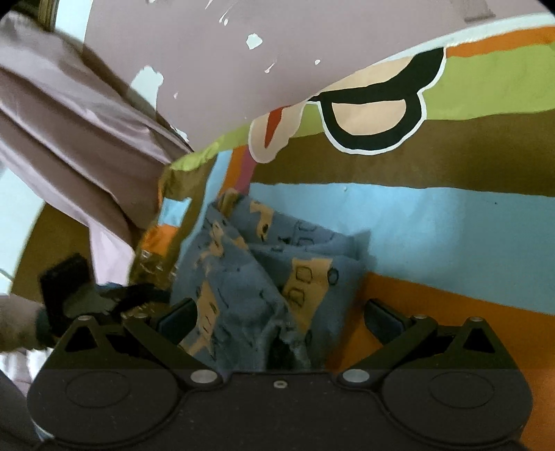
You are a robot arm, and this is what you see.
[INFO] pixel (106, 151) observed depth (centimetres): 54
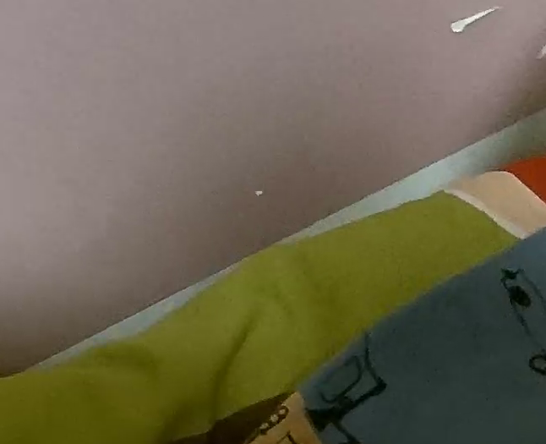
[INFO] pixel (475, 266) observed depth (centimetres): 22
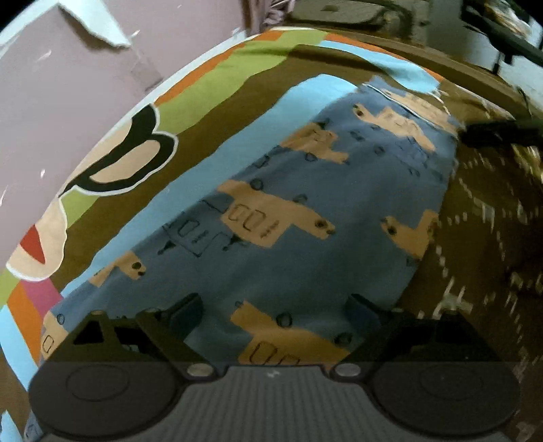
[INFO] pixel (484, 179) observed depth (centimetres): 19
